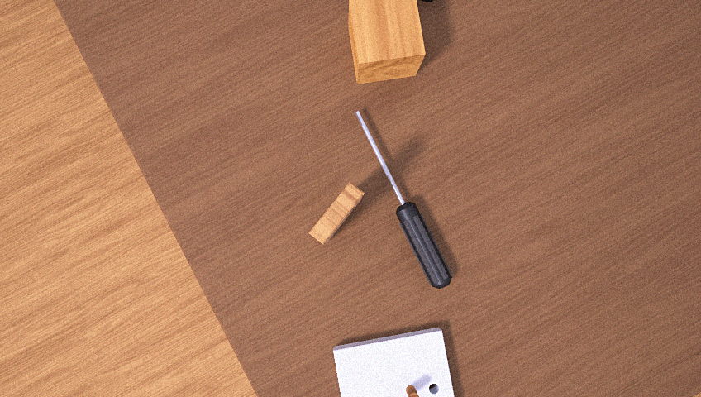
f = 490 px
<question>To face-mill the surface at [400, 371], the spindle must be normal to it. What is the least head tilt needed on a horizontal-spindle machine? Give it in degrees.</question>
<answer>90</answer>
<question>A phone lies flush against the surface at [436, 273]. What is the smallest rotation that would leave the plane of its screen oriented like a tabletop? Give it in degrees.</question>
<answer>8</answer>
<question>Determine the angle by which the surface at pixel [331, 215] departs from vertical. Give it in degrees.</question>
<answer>89</answer>
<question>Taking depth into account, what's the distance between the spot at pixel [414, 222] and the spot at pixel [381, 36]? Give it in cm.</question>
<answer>11.4</answer>
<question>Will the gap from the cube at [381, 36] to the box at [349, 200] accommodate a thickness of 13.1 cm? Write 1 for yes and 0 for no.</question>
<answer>0</answer>
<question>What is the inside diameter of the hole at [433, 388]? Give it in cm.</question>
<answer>0.6</answer>
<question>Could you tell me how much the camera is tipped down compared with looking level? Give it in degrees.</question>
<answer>86</answer>
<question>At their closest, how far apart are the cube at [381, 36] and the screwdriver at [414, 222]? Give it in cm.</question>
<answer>2.0</answer>
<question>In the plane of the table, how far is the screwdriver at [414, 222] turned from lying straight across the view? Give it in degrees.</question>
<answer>64</answer>
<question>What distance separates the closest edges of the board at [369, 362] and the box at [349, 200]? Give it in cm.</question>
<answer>6.6</answer>
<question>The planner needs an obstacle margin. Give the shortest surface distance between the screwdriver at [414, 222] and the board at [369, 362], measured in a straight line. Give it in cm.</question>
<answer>2.5</answer>
